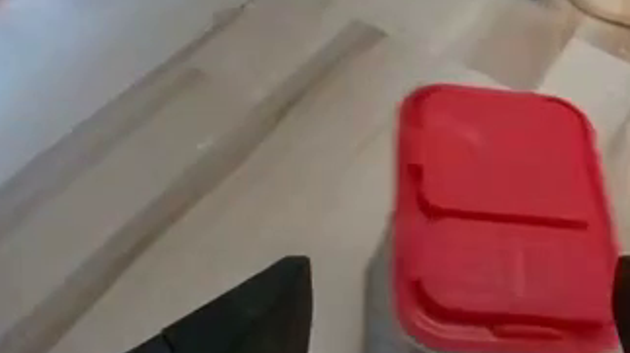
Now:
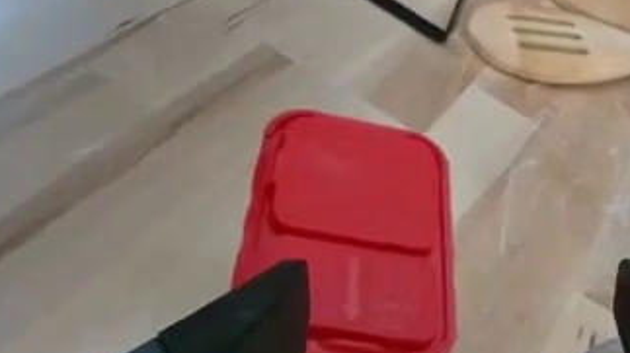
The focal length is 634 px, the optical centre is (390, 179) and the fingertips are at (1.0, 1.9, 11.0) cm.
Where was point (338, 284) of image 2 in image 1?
[501, 266]
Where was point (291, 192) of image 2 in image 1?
[439, 172]
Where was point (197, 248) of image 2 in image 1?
[324, 237]
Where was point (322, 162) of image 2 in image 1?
[465, 138]
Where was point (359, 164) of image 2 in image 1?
[499, 135]
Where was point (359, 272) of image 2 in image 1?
[521, 251]
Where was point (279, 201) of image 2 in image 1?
[428, 184]
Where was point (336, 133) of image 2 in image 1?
[472, 105]
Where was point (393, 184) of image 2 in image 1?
[541, 154]
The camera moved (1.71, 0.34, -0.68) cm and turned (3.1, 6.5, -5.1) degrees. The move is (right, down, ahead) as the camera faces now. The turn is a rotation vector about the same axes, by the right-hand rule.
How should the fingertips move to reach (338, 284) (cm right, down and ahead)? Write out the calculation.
In image 1: (501, 266)
Lens distortion: small
With the camera's turn undone = (501, 266) rotated by (-3.1, -6.5, 5.1) degrees = (419, 306)
Shift in x = 419 - 338 = 81 px
Pixels from centre = 419 - 390 = 29 px
Depth = (focal length * move right - pixels from centre * move ahead) / shift = (634 * 1.71 - 29 * (-0.68)) / 81 = (1084.14 - (-19.72)) / 81 = 1103.86 / 81 = 13.6 cm
Right of the camera = (x - centre x) * depth / focal length = (338 - 390) * 13.6 / 634 = -1.1 cm
Down from the camera = (y - centre y) * depth / focal length = (284 - 179) * 13.6 / 634 = 2.3 cm
From the fingertips = (right, down, depth) - fingertips = (-1.1, 2.3, 13.6) - (1.0, 1.9, 11.0) = (-2.1, 0.4, 2.6) cm
Would the fingertips close on that exact spot? no
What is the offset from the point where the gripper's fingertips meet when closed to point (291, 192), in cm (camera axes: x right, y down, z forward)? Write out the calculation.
In image 1: (439, 172)
Lens distortion: small
With the camera's turn undone = (439, 172) rotated by (-3.1, -6.5, 5.1) degrees = (366, 207)
Shift in x = 366 - 291 = 75 px
Pixels from centre = 366 - 390 = -24 px
Depth = (focal length * move right - pixels from centre * move ahead) / shift = (634 * 1.71 - (-24) * (-0.68)) / 75 = (1084.14 - 16.32) / 75 = 1067.82 / 75 = 14.2 cm
Right of the camera = (x - centre x) * depth / focal length = (291 - 390) * 14.2 / 634 = -2.2 cm
Down from the camera = (y - centre y) * depth / focal length = (192 - 179) * 14.2 / 634 = 0.3 cm
From the fingertips = (right, down, depth) - fingertips = (-2.2, 0.3, 14.2) - (1.0, 1.9, 11.0) = (-3.2, -1.6, 3.2) cm
Would the fingertips close on that exact spot? no
